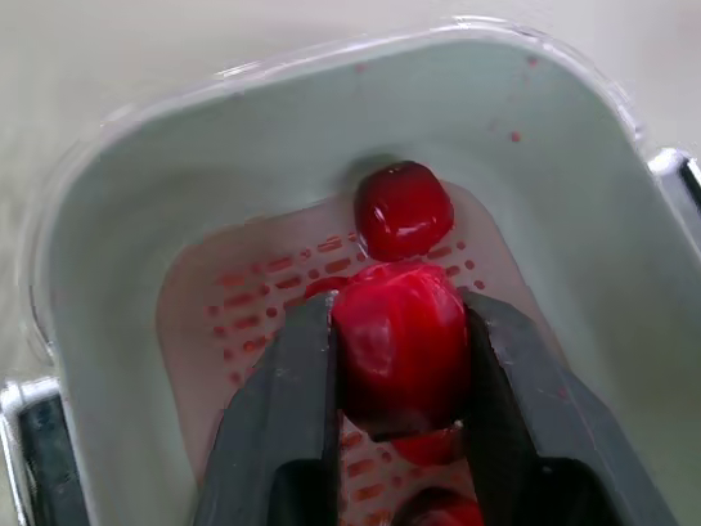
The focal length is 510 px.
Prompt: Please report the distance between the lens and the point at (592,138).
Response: Somewhere near 136 mm.

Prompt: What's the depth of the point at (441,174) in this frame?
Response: Depth: 179 mm.

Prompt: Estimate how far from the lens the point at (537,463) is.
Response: Close to 59 mm.

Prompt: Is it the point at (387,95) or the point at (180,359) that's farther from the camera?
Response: The point at (180,359), it's more distant.

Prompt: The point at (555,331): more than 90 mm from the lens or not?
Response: Yes

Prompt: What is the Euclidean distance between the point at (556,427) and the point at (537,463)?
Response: That's roughly 5 mm.

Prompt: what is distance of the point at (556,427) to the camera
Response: Around 61 mm.

